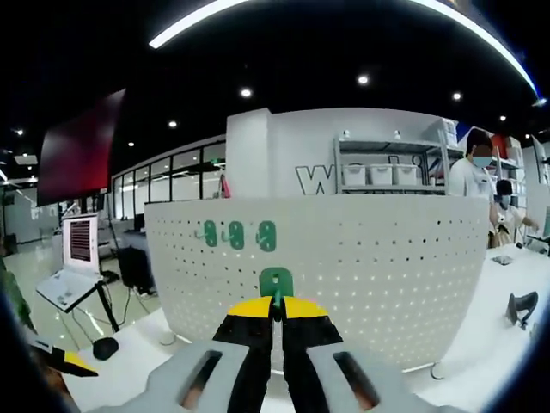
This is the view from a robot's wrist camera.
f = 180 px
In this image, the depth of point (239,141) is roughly 2.62 meters.
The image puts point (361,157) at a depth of 2.36 meters.
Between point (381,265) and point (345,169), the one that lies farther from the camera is point (345,169).
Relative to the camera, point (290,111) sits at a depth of 2.63 meters.
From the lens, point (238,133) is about 2.62 meters away.
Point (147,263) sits 1.92 meters from the camera.
